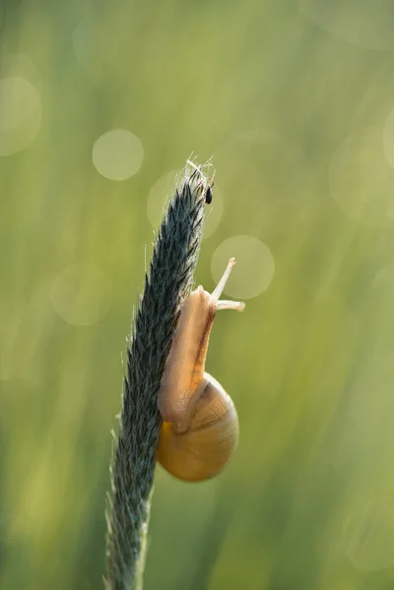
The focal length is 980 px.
- Need the closer of the yellow shell near column 201, row 437 and the green plant stem near column 149, row 380 to the camera.
- the green plant stem
- Which is the far one, the snail near column 196, row 393 or the spot at column 14, row 79?
- the spot at column 14, row 79
- Depth to the spot at column 82, row 248, please.
- 17.9 cm
- Roughly how far is the yellow shell near column 201, row 437 from the snail near column 196, row 393 in the actual scene?
- 0.7 cm
- Compute the norm of the vector from the spot at column 66, row 229 to the green plant stem near column 149, row 380.
- 6.4 cm
- Would the spot at column 43, row 2 be more than 30 cm from the camera in this shot? Yes or no?
- no
- If I'm looking through this camera, how far away is the spot at column 66, row 229?
- 17.9 cm
- Measure how far the spot at column 43, row 2 and the spot at column 82, row 248 are from each other.
- 4.9 cm
